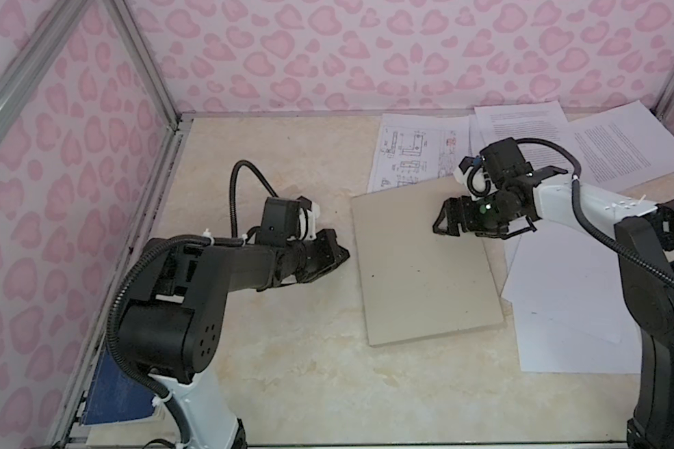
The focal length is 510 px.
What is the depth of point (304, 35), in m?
1.10
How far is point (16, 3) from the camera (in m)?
0.78
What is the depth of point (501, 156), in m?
0.82
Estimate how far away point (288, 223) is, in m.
0.83
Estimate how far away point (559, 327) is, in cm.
88.9
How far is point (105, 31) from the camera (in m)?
1.01
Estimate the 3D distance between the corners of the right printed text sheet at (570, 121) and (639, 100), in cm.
19.3
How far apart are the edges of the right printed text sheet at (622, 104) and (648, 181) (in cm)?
21.6
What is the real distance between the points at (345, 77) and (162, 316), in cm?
78.0
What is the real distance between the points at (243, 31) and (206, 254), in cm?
68.0
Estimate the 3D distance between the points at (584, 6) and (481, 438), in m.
0.83
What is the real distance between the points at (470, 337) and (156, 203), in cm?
71.2
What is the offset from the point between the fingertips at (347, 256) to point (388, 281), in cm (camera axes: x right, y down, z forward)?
7.8, 3.4, -5.7
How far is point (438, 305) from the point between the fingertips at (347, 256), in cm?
19.7
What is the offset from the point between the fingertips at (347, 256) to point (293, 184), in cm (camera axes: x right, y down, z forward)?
-12.8, -13.2, 11.7
